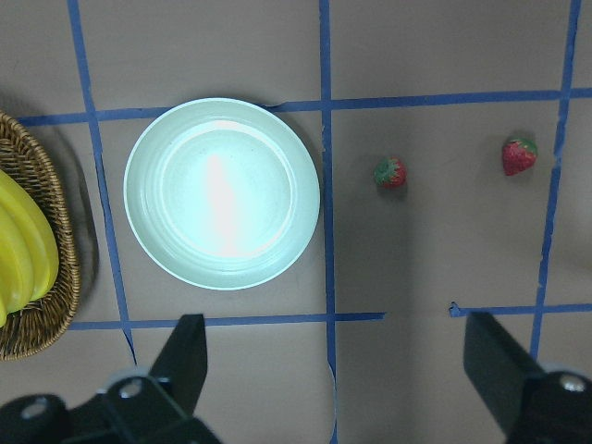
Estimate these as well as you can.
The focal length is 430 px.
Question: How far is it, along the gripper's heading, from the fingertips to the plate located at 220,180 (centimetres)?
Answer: roughly 29.7 centimetres

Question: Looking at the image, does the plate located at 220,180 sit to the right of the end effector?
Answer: no

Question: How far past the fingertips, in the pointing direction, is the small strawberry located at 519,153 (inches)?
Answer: roughly 11.1 inches

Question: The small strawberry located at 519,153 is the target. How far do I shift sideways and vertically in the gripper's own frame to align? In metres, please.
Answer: 0.193 metres to the right, 0.048 metres up

